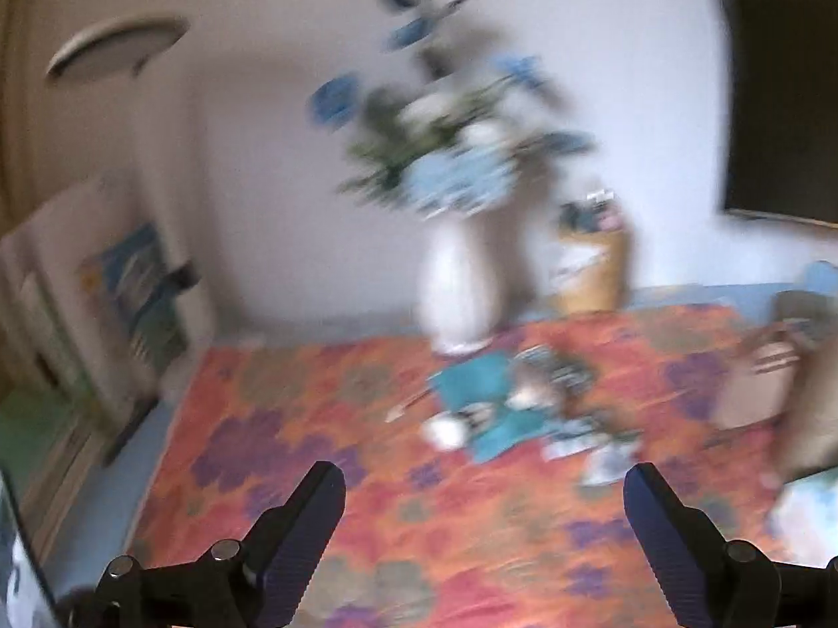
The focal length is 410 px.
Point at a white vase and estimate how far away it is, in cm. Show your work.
Location: (460, 288)
Edges: (419, 281), (501, 288)
Size in pixels = sqrt((501 - 419)^2 + (288 - 281)^2) = 82 px
Real size: about 8.9 cm
Distance from the camera = focal length * real size / size in pixels = 410 * 8.9 / 82 = 44.5 cm
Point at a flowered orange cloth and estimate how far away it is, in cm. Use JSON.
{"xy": [483, 621], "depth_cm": 21.9}
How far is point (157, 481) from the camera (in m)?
0.298
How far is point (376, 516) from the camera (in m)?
0.290
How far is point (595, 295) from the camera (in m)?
0.492
